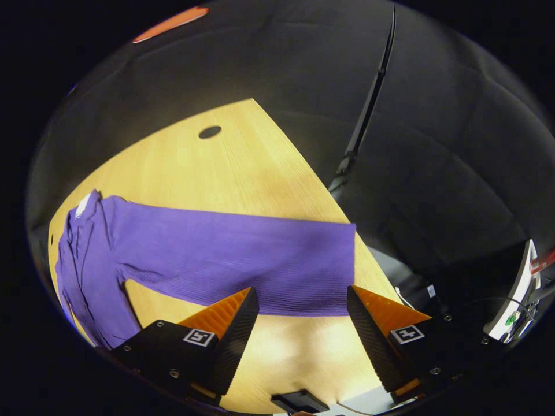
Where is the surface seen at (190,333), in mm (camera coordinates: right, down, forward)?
(-46, 69, 64)

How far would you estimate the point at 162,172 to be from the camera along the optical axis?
0.302 meters

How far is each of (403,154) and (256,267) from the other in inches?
24.28

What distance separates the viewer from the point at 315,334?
0.505 ft

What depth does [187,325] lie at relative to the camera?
0.258ft

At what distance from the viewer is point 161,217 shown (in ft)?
0.790

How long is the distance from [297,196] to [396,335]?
221 mm

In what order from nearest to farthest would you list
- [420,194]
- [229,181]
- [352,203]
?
[229,181] → [420,194] → [352,203]

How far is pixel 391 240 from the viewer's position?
2.794 ft

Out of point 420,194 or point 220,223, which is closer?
point 220,223

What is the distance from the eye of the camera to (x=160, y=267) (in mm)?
200

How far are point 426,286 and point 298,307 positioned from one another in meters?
0.586

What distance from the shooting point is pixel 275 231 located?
220mm

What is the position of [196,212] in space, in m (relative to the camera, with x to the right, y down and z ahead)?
(-0.112, 0.006, 0.240)

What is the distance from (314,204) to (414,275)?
1076mm

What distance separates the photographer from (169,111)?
0.366 meters

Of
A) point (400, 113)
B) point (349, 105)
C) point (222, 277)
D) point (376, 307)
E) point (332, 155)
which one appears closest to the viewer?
point (376, 307)

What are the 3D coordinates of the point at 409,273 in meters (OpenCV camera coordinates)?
(0.788, 0.452, 0.851)

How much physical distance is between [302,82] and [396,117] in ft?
1.022

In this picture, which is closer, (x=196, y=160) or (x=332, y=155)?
(x=196, y=160)

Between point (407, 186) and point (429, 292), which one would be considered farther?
point (407, 186)

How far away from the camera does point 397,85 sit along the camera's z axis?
13.10 inches

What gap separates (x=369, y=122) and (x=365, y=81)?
18.5 centimetres
